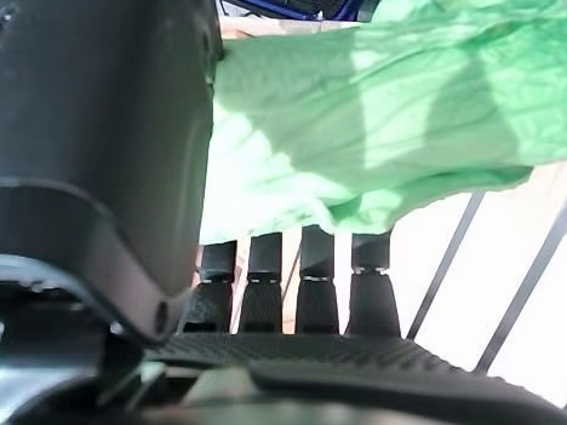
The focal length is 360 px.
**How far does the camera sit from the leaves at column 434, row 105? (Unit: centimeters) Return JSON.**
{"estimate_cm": 10.6}

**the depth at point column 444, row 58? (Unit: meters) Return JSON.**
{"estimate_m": 0.105}

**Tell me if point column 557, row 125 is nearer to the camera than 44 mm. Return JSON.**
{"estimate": false}

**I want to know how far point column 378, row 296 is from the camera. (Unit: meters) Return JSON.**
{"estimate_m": 0.117}

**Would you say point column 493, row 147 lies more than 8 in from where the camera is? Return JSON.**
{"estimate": false}

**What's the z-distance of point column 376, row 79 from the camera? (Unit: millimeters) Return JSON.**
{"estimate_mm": 107}

